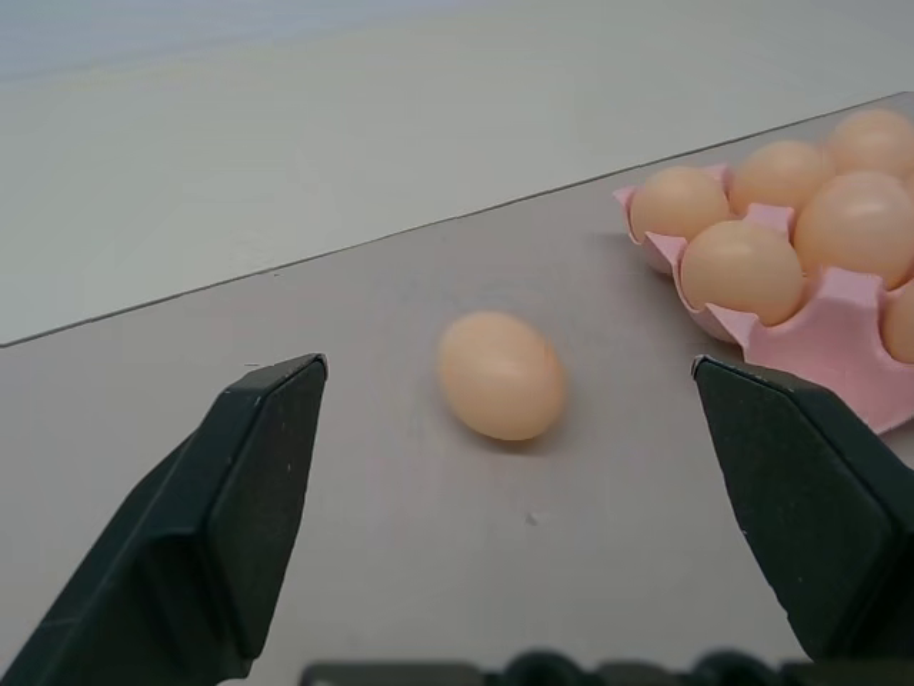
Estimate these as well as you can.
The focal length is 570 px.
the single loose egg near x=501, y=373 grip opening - 42mm.
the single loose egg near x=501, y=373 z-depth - 179mm.
